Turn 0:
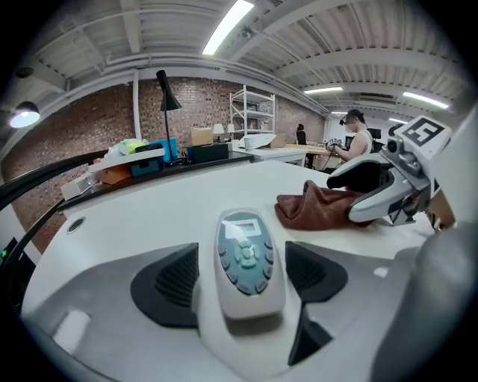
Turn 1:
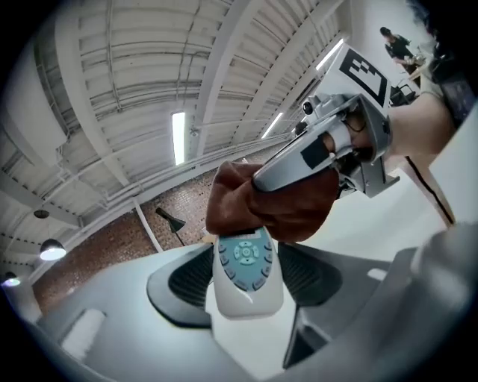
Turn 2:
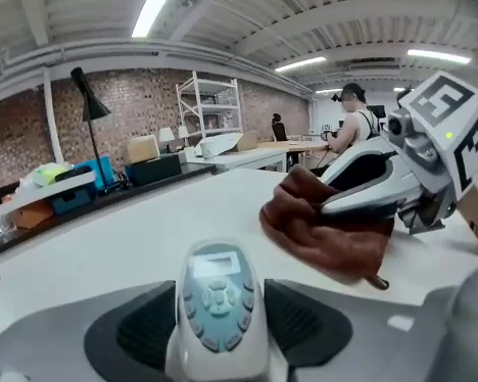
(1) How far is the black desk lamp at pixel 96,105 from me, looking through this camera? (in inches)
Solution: 17.4 in.
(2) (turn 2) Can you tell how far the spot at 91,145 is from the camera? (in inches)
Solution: 67.3 in.
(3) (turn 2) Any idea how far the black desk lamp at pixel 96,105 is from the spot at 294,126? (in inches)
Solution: 243.1 in.
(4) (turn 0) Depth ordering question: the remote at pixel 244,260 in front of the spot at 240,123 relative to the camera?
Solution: Yep.
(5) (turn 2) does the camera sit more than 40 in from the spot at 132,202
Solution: Nope.
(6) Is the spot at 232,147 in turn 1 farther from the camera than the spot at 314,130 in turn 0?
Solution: Nope.
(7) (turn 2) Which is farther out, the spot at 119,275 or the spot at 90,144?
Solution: The spot at 90,144.
